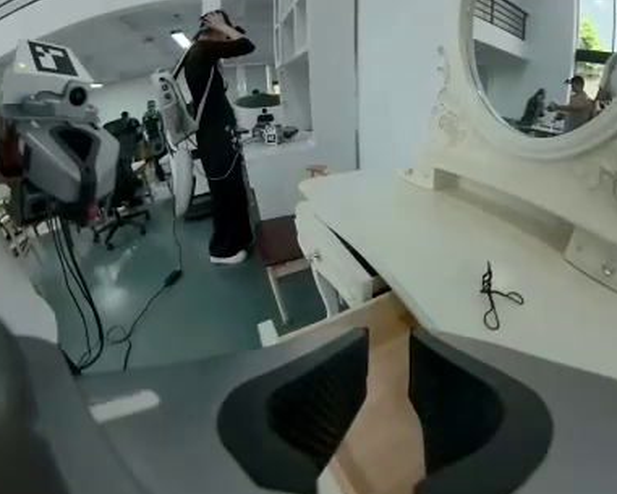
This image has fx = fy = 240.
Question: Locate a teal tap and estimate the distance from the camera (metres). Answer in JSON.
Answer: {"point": null, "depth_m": null}

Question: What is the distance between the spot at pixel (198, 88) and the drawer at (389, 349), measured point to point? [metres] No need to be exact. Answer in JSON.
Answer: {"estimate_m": 1.69}

